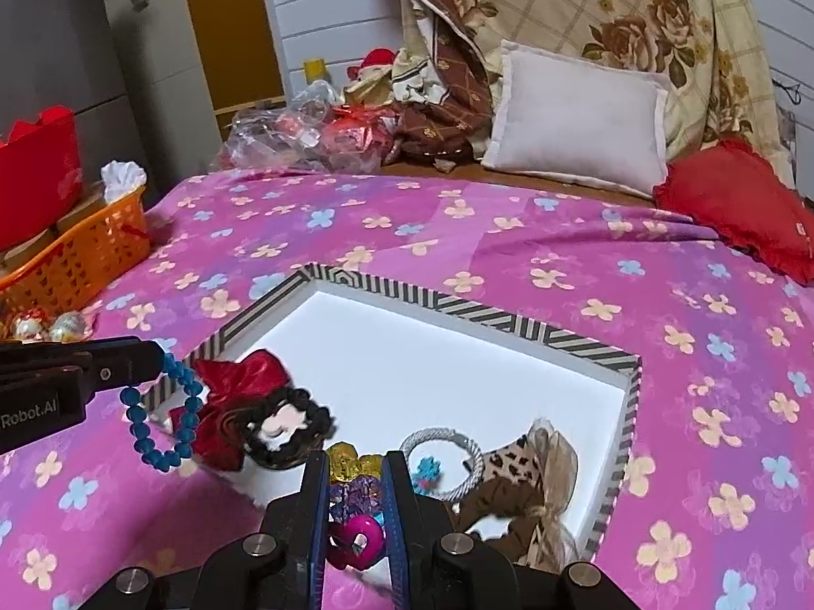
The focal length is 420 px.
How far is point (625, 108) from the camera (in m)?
0.618
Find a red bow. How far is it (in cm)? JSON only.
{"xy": [235, 383], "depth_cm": 32.4}
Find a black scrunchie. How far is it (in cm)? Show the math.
Location: (307, 438)
Endpoints: (245, 450), (323, 407)
Size in pixels = sqrt((323 - 245)^2 + (450 - 407)^2) = 89 px
True size ≈ 6.4 cm
Depth = focal length * true size / size in pixels = 420 * 6.4 / 89 = 30.2 cm
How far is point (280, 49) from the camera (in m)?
1.041
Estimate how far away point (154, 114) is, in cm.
141.2
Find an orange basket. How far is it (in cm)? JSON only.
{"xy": [108, 243], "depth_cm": 55.4}
